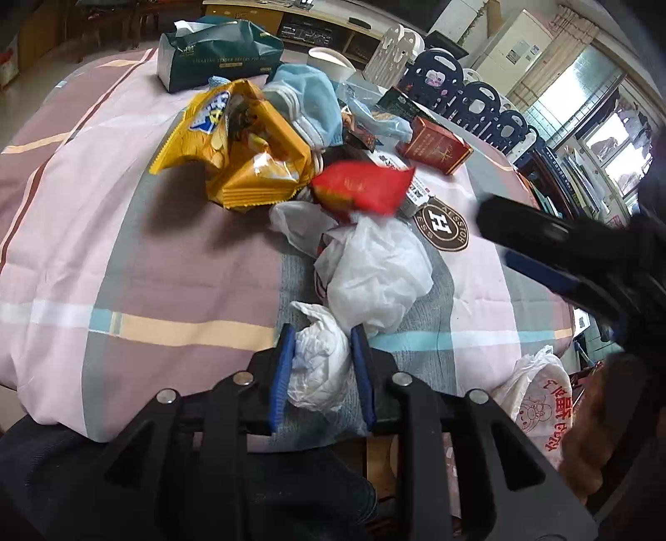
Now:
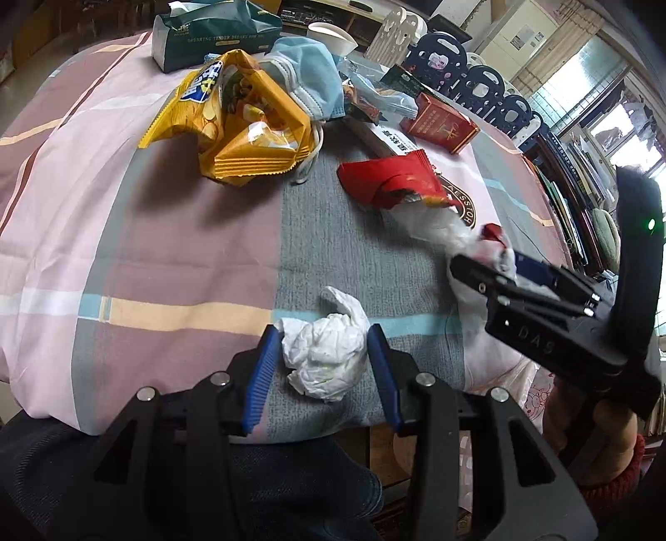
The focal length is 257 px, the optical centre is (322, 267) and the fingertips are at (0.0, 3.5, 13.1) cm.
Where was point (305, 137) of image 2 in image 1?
[306, 167]
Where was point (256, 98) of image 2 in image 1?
[260, 127]
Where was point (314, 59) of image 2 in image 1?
[316, 89]
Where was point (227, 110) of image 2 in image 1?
[233, 137]
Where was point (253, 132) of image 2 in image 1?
[258, 163]
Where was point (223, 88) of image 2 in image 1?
[229, 117]
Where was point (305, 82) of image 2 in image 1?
[307, 111]
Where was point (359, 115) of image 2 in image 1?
[356, 142]
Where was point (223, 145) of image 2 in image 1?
[229, 175]
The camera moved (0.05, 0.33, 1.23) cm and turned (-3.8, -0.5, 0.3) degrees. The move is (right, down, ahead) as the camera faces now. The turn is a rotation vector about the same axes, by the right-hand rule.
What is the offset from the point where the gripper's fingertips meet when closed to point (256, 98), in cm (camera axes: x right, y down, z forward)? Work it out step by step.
Same point in image 1: (260, 127)
Lens distortion: too large to triangulate
Depth: about 13.4 cm
Right of the camera: about -4.2 cm
Down from the camera: about -10.9 cm
Offset = (right, down, depth) - fingertips = (-4.2, -10.9, 13.4) - (0.0, 3.5, 13.1) = (-4.2, -14.4, 0.3) cm
If I closed now, would that point be between the fingertips? no
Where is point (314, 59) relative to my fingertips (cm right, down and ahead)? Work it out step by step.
Same point in image 1: (316, 89)
Lens distortion: too large to triangulate
Depth: about 13.5 cm
Right of the camera: about -0.5 cm
Down from the camera: about -14.5 cm
Offset = (right, down, depth) - fingertips = (-0.5, -14.5, 13.5) - (0.0, 3.5, 13.1) = (-0.5, -18.0, 0.4) cm
If I closed now, would that point be between the fingertips? no
